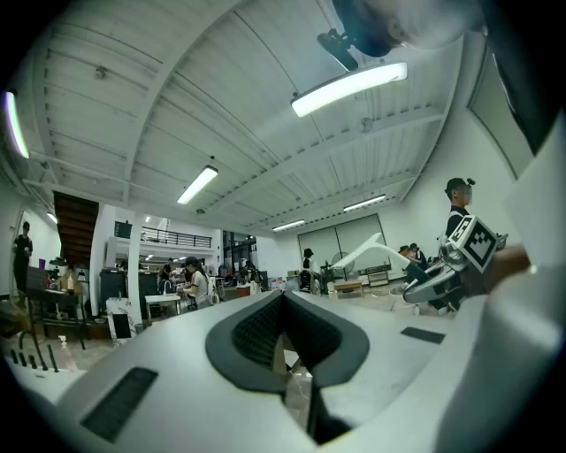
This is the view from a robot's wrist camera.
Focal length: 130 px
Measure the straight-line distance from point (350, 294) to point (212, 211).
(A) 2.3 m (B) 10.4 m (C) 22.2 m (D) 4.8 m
(D)
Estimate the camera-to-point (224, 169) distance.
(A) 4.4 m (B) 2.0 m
(B)
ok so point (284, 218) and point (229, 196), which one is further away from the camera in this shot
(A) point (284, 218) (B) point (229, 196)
(A)
